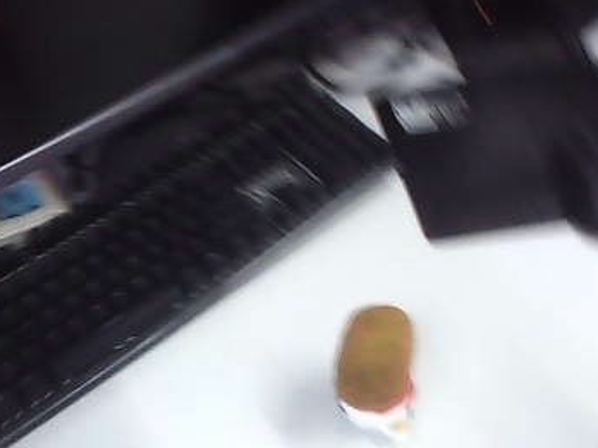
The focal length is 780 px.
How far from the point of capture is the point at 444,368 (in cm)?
60.3

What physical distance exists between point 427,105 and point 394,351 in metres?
0.400

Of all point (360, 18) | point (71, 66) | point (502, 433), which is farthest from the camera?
point (360, 18)

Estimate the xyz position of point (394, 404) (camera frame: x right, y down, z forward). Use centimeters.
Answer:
(6.2, 11.7, 50.1)

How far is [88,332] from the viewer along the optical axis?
0.568 m

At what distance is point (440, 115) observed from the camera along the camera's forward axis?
0.809 metres

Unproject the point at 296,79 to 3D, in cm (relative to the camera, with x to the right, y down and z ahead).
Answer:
(-0.3, -13.8, 75.9)

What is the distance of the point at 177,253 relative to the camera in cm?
62.2

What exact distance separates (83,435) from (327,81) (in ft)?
1.500

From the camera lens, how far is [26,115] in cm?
51.1

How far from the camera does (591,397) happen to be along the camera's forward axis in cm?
59.1

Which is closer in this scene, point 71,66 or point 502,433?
point 71,66

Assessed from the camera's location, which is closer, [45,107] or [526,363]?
[45,107]

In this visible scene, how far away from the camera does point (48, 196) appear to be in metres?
0.671

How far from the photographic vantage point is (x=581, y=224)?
71.1cm

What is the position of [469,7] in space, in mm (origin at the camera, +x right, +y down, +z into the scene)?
(195, -246, 912)

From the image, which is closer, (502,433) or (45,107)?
(45,107)

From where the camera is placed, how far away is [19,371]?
544mm

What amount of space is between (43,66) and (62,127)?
0.052 metres

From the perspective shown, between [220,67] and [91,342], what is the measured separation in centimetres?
23.4

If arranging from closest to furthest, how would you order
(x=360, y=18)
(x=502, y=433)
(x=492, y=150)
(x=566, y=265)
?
(x=502, y=433) < (x=566, y=265) < (x=492, y=150) < (x=360, y=18)

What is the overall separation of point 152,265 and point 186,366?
0.277 ft

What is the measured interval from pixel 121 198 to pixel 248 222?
107 millimetres
